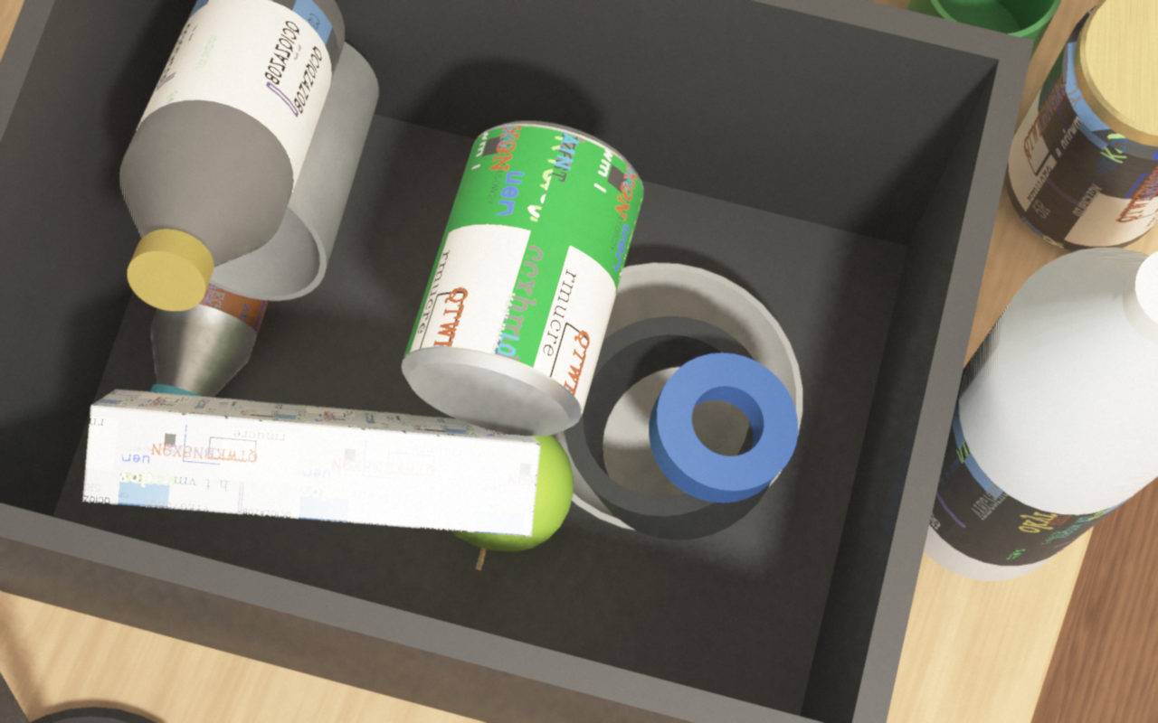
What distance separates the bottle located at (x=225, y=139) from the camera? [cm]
73.2 cm
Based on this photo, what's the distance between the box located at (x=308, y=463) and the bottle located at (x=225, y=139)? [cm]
13.0 cm
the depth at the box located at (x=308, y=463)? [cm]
73.3 cm
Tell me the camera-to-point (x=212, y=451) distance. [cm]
72.8 cm
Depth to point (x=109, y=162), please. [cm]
87.7 cm
